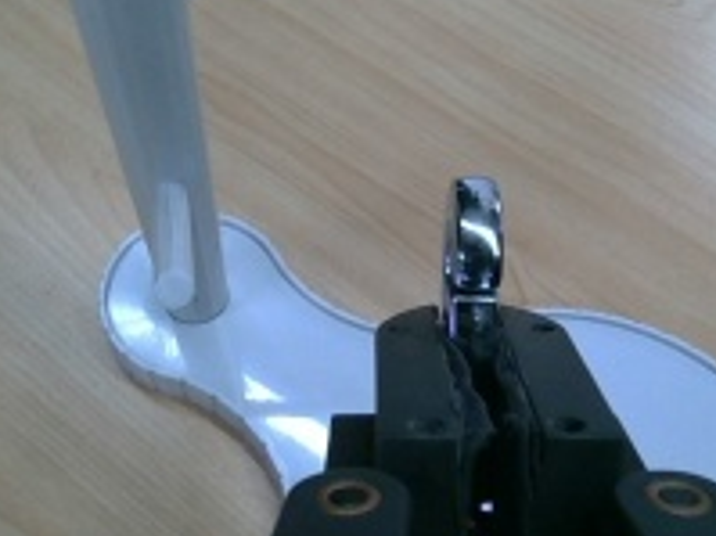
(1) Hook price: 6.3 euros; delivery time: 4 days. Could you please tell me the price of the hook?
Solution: 6.3 euros
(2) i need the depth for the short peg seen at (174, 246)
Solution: 7.7 in
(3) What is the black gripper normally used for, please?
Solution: Grasping and holding objects
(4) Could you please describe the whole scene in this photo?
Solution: A black gripper reaches in from the bottom of the view, with a shiny chrome piece between its jaws. Behind it, a glossy white base with a curved outline rests on a light wood-grain surface. A pale upright pole with a short peg sticking out near its bottom rises from the left end of the base.
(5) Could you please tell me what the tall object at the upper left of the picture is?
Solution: A pale grey pole
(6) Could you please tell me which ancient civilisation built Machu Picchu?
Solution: The Inca
